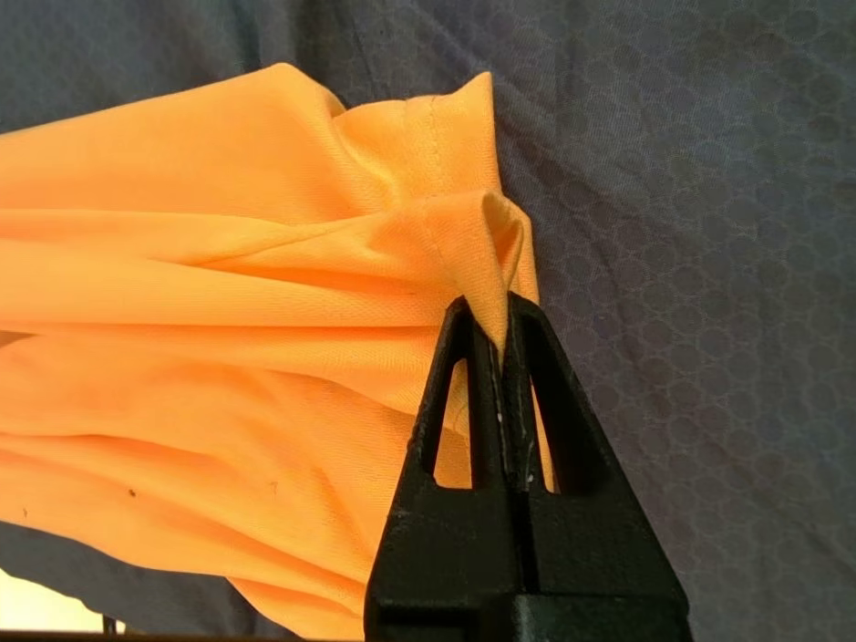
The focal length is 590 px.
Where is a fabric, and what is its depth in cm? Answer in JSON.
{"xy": [169, 267], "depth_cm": 16.0}
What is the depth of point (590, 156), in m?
0.146
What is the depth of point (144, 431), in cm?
18.6
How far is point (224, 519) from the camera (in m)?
0.180
